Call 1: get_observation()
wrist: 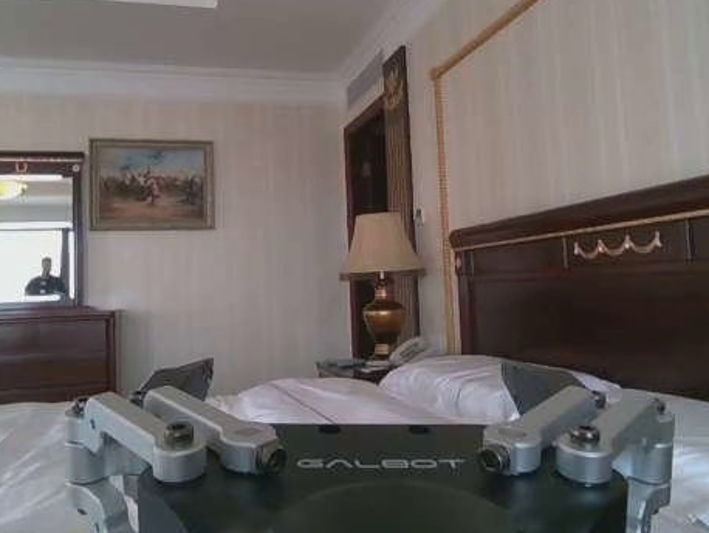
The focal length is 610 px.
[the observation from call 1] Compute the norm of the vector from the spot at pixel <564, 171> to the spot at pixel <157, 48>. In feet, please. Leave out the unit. 9.0
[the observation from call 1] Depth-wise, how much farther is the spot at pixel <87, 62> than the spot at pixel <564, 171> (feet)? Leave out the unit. 5.9
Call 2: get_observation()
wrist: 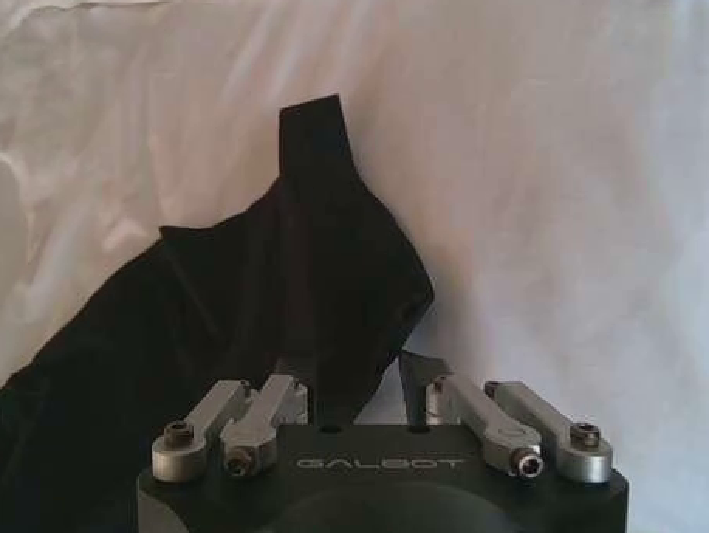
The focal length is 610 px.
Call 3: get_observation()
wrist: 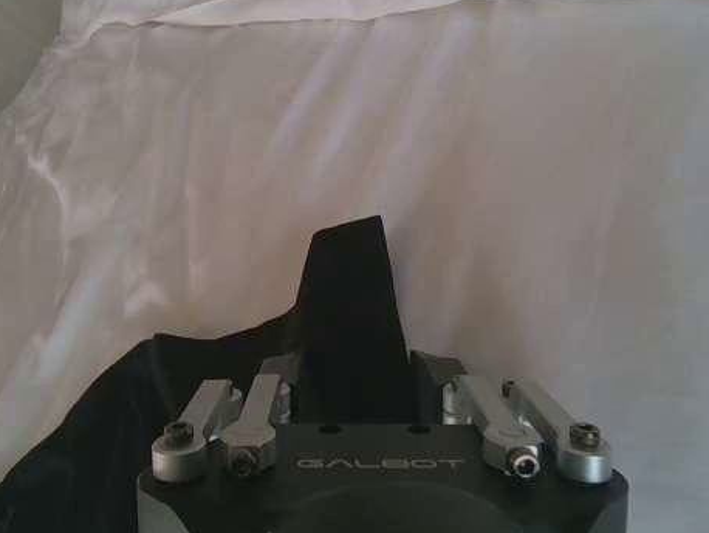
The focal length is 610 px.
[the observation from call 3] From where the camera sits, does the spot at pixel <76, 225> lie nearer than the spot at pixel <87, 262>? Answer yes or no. No
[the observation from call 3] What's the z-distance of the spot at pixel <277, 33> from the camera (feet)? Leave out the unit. 1.4
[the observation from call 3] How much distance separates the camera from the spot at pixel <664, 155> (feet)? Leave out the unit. 0.6
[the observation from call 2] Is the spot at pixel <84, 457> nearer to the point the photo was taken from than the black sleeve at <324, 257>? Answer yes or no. No
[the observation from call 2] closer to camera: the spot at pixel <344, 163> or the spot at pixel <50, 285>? spot at pixel <344, 163>
